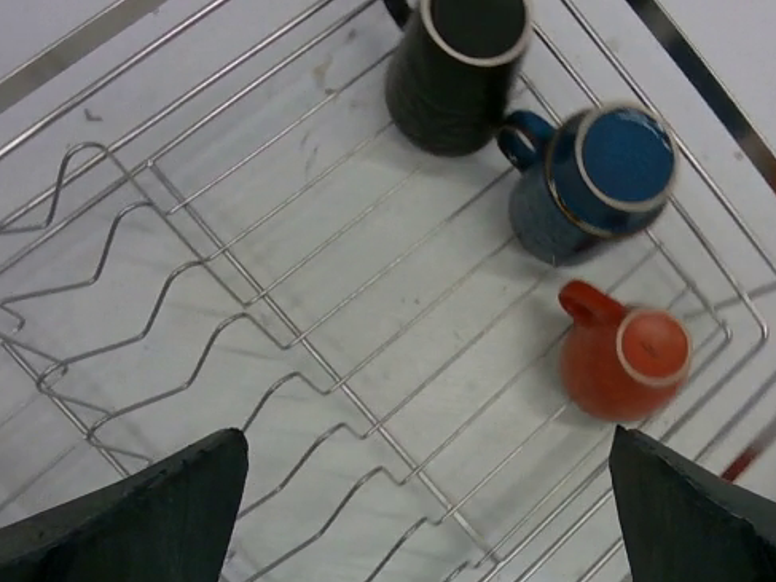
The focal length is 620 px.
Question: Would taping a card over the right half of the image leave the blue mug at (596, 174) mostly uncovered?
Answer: no

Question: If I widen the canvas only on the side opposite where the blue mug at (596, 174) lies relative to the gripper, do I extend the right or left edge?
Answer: left

